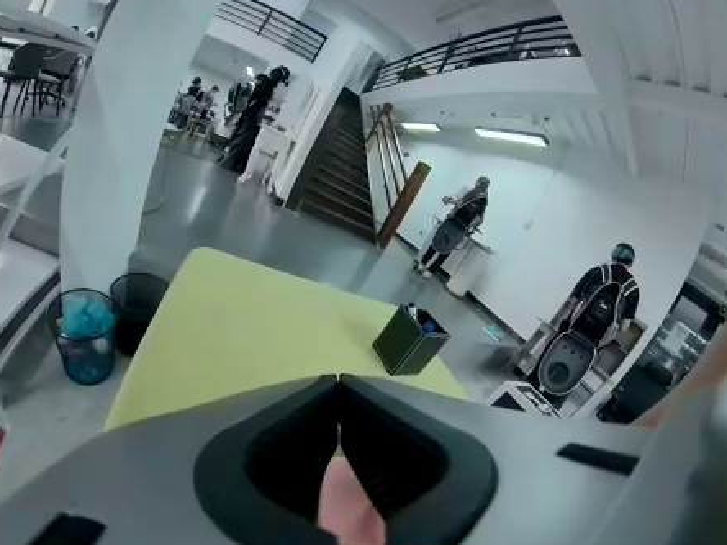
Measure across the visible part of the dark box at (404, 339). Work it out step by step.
True size ≈ 11.3 cm
Endpoints: (387, 324), (429, 361)
Size in the image = √((429 − 387)² + (361 − 324)²) = 56 px
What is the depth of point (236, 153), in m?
3.02
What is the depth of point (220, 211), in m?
1.81
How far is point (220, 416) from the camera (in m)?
0.07
